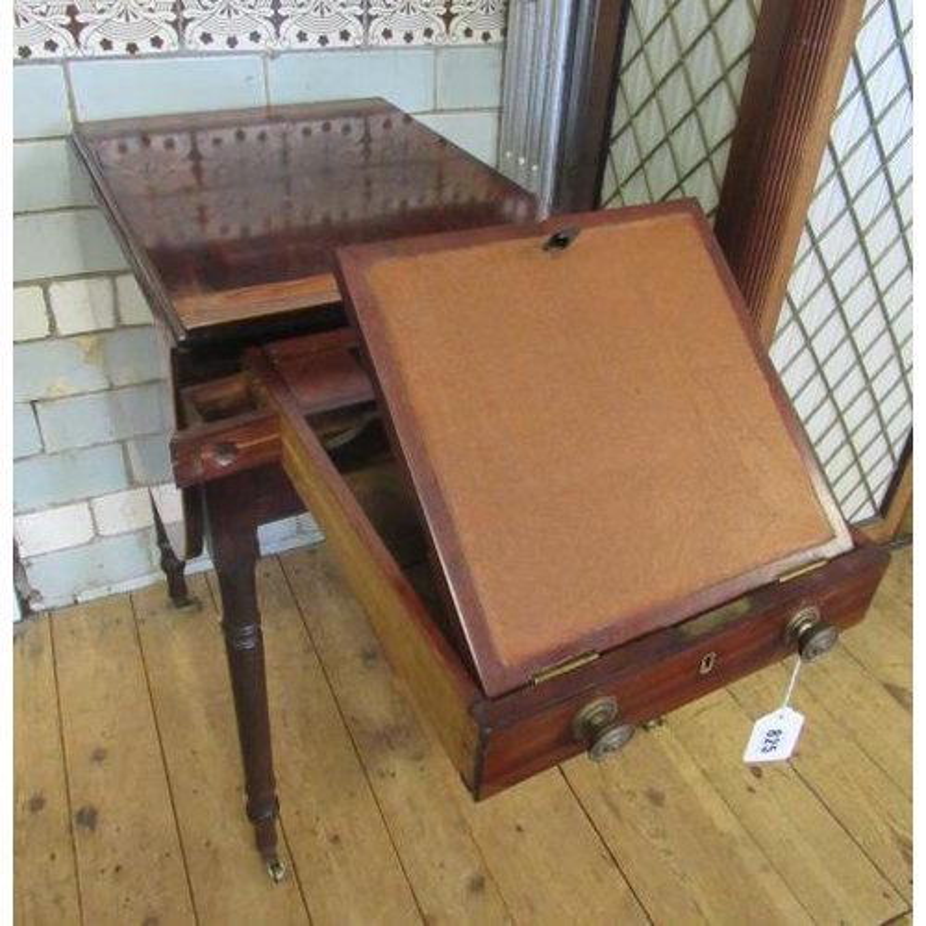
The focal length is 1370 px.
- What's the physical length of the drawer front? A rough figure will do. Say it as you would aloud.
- Forty-one centimetres
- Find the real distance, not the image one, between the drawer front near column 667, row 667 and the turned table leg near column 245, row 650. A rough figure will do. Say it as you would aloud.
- Fifty-six centimetres
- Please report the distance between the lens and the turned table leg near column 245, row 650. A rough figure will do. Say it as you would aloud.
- One hundred fifty-five centimetres
